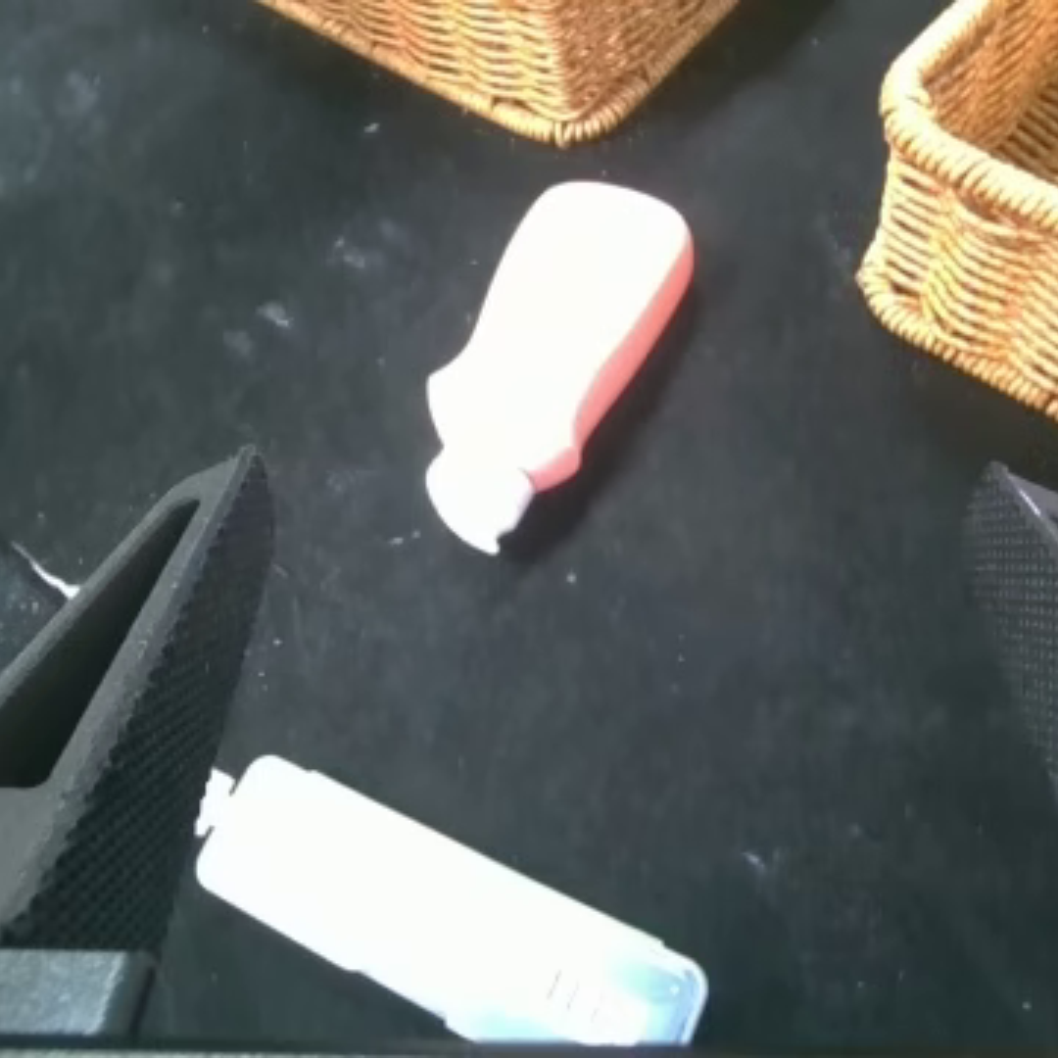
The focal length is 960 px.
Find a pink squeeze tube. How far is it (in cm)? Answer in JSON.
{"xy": [595, 263], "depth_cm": 27.8}
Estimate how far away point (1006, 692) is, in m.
0.229
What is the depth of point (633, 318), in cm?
27.3
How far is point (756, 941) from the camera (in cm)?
21.7
